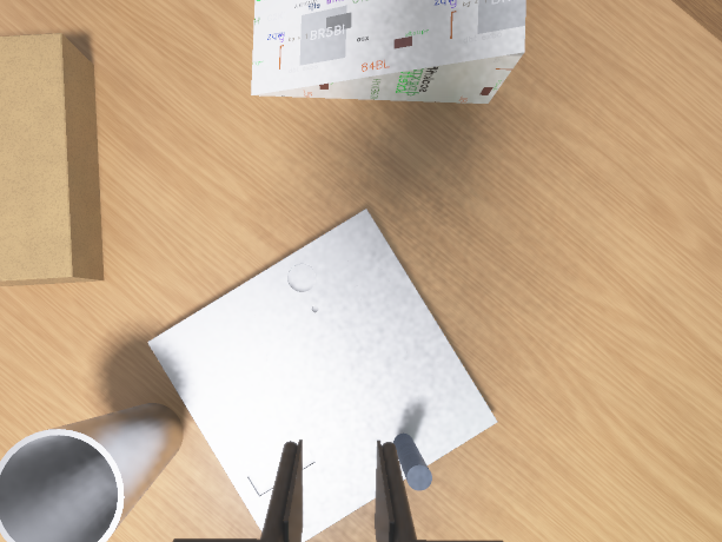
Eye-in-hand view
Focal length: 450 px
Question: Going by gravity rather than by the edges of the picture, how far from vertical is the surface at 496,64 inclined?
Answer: ~0°.

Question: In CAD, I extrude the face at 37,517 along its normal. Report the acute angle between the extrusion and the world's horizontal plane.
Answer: ~5°.

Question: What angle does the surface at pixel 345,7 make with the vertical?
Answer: ~69°.

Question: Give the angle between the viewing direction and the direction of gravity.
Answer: ~6°.

